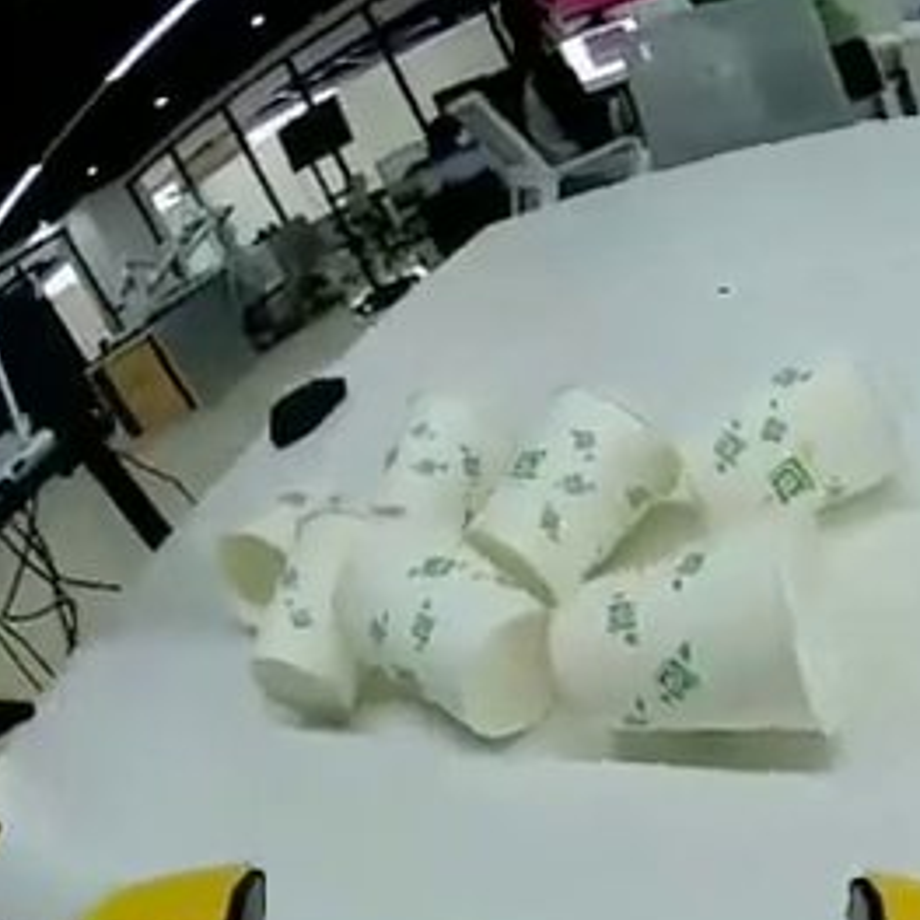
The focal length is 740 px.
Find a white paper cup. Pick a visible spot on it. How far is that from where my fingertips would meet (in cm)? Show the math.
Where the fingertips would meet: at (612, 817), depth ≈ 12.8 cm
White paper cup: at (813, 435), depth ≈ 28.1 cm
Ahead = object depth - fingertip depth = 28.1 - 12.8 = 15.3 cm
Right of the fingertips ≈ 9.4 cm
Down from the fingertips ≈ -8.8 cm
Total distance = sqrt(ahead^2 + right^2 + down^2) = sqrt(15.3^2 + 9.4^2 + (-8.8)^2) = 20.0 cm
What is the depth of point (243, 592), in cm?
42.5
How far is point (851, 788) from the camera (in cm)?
20.7
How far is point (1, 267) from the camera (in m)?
4.527
